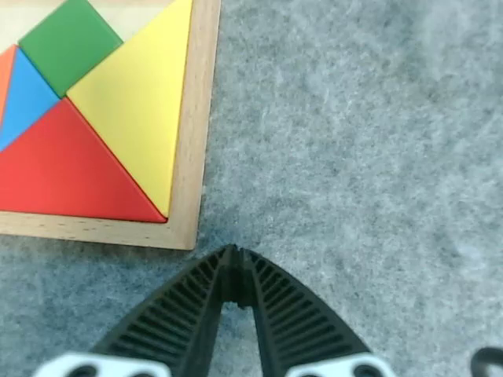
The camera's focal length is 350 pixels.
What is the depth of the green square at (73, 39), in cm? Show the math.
True size ≈ 3.4 cm
Edges: (39, 70), (100, 16)
Apparent size = sqrt((100 - 39)^2 + (70 - 16)^2) = 81 px
Depth = focal length * true size / apparent size = 350 * 3.4 / 81 = 14.7 cm
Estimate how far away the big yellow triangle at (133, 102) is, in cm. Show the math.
True size ≈ 4.7 cm
Edges: (68, 95), (180, 108)
Apparent size = sqrt((180 - 68)^2 + (108 - 95)^2) = 113 px
Depth = focal length * true size / apparent size = 350 * 4.7 / 113 = 14.6 cm
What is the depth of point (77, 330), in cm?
13.9
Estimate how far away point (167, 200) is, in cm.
13.5
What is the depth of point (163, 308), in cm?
9.5
